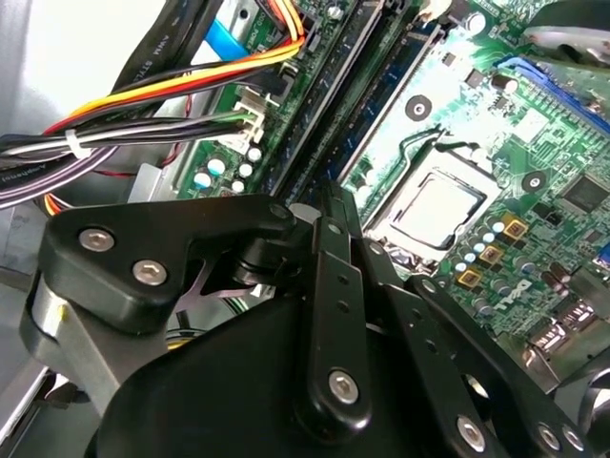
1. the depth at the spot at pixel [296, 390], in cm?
~6.7cm.
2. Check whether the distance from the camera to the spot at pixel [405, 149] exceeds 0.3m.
No.
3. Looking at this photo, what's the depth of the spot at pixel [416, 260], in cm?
~20.8cm.
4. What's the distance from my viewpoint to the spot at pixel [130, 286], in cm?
~6.9cm.
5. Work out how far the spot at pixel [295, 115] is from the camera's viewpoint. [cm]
~16.5cm.
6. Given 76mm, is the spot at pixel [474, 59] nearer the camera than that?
No.
